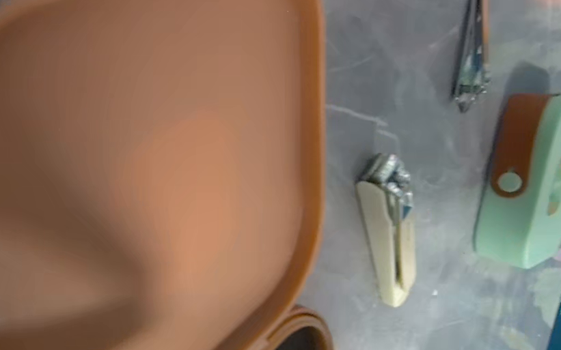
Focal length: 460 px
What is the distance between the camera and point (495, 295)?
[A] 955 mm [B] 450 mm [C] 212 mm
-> B
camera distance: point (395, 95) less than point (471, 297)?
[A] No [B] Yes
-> B
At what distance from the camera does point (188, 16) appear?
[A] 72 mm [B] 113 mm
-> B
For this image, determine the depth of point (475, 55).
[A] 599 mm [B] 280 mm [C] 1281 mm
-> B
